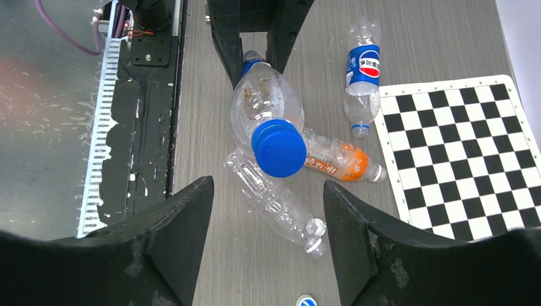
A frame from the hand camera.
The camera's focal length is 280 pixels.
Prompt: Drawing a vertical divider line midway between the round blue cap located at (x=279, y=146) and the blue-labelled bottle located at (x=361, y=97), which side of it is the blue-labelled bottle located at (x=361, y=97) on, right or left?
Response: right

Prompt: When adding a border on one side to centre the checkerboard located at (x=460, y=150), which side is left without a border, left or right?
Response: left

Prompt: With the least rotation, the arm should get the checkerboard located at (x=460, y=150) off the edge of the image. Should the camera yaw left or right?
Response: left

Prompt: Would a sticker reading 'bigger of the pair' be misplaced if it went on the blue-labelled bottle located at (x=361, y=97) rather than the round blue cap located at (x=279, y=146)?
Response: no

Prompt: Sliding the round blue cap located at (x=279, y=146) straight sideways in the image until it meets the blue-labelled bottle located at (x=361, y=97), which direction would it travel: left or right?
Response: right

